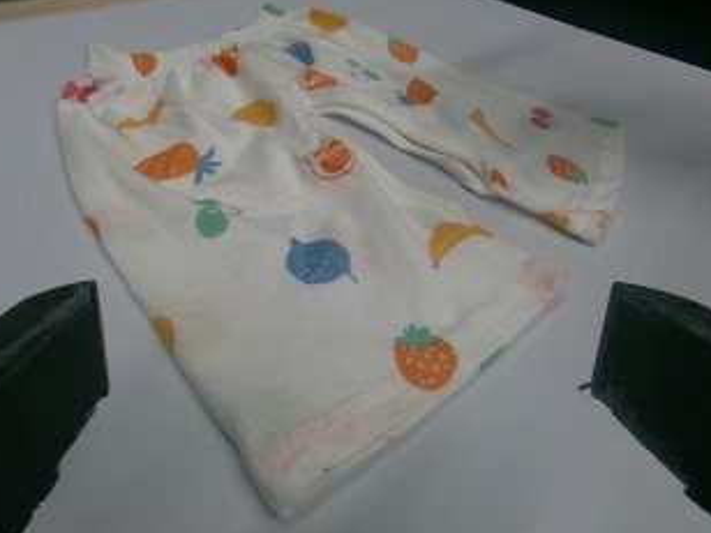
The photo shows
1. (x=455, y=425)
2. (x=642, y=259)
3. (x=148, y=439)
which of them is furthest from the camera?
(x=642, y=259)

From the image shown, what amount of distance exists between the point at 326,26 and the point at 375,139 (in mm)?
152

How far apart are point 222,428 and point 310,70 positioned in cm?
23.6

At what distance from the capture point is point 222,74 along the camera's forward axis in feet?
0.995

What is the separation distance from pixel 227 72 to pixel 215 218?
13.8 centimetres

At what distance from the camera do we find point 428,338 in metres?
0.195

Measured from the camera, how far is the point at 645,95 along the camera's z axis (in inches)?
16.98

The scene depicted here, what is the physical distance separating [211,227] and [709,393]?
183 mm

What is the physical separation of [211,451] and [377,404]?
55 millimetres

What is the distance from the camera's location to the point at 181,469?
14.2 centimetres

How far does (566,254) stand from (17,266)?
0.245 metres

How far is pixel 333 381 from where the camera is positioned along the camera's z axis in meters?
0.172

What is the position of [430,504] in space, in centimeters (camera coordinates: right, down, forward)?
(2.2, 7.1, 15.2)

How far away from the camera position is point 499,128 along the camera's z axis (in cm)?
33.9

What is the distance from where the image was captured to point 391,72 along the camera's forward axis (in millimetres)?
376

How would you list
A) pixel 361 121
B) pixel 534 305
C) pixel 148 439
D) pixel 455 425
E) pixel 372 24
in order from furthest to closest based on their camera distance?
pixel 372 24
pixel 361 121
pixel 534 305
pixel 455 425
pixel 148 439

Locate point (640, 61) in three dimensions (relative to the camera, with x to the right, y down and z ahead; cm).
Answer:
(26.4, -19.2, 49.3)

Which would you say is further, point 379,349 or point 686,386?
point 379,349

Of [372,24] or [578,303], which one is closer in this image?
[578,303]

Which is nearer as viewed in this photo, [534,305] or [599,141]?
[534,305]

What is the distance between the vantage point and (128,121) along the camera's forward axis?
258 mm

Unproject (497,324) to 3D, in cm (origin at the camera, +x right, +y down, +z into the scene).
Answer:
(5.6, 2.3, 20.8)

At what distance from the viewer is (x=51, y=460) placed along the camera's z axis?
6.6 centimetres
